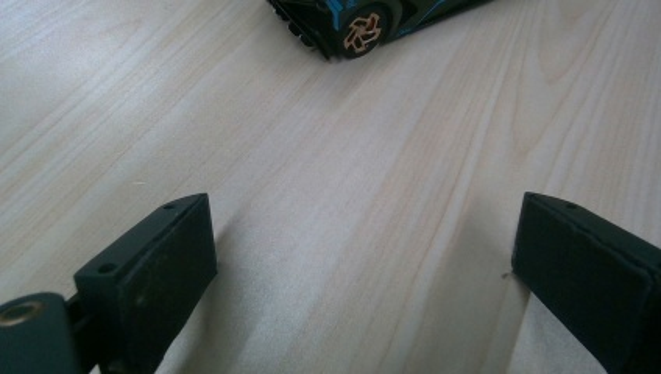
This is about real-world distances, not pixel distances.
The Euclidean distance from the spot at <225, 359> to the spot at <424, 314> measures 0.053 m.
The real-world distance between the spot at <155, 349> and the spot at <460, 220> is approximately 0.087 m.
The image puts the spot at <424, 314> at a depth of 0.091 m.
The depth of the spot at <225, 359> is 0.085 m.
The distance from the camera to the spot at <460, 220> is 0.104 m.
